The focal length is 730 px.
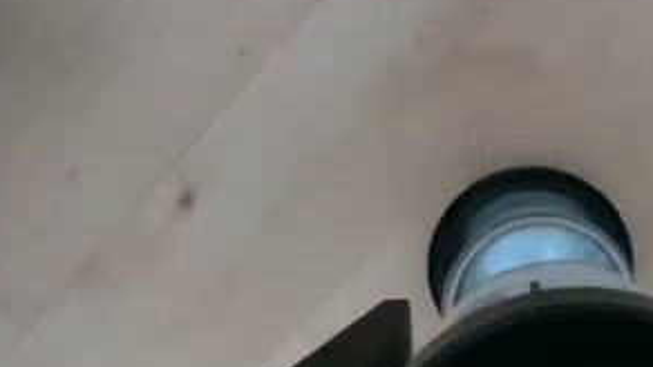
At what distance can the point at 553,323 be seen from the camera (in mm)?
65

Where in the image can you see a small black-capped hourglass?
[528,236]

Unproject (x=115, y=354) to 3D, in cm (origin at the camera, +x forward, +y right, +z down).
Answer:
(18.2, -4.8, 4.0)

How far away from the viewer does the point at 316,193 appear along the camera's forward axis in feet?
0.536

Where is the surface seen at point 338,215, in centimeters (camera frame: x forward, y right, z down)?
(16.3, 0.3, 0.7)

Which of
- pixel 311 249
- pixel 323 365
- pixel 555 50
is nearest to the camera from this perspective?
pixel 323 365

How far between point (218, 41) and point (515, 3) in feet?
0.207

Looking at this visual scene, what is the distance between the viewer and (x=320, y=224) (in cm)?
16.5

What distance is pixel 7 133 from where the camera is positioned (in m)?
0.175

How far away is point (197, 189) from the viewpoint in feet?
0.554

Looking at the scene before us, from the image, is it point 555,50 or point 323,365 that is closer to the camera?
point 323,365

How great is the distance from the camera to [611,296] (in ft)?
0.223

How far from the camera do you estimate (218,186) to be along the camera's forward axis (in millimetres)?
168

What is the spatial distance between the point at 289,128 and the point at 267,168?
10mm

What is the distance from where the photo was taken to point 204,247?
0.563 feet

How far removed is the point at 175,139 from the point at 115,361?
0.056 metres

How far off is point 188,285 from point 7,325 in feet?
0.147

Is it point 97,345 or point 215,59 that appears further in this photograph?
point 97,345
